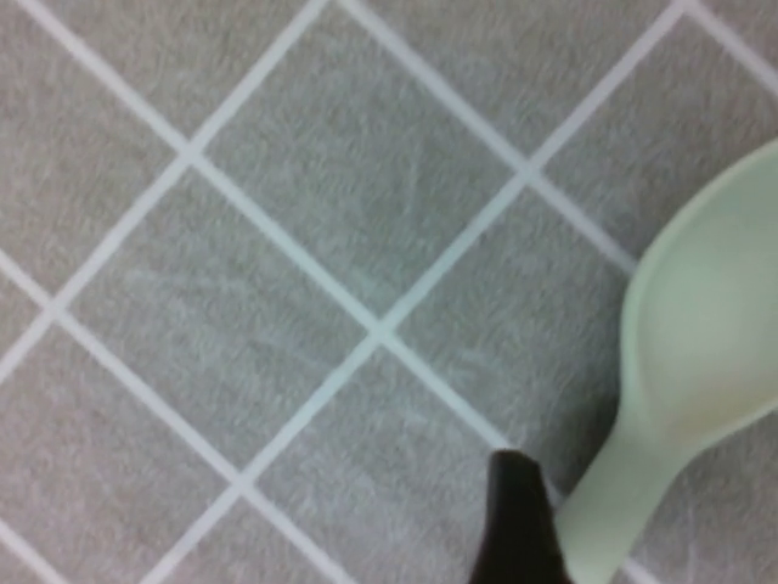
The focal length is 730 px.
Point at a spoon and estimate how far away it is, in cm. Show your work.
Position in the image: (700, 304)
Endpoints: (649, 519), (766, 145)
Apparent span = √((766 - 649)² + (519 - 145)²) = 392 px
Physical span ≈ 6.7 cm
Distance from the camera = focal length · physical span / apparent span = 730 · 6.7 / 392 = 12.5 cm
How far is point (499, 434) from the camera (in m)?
0.140
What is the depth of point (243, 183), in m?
0.140
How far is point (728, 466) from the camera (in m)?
0.138
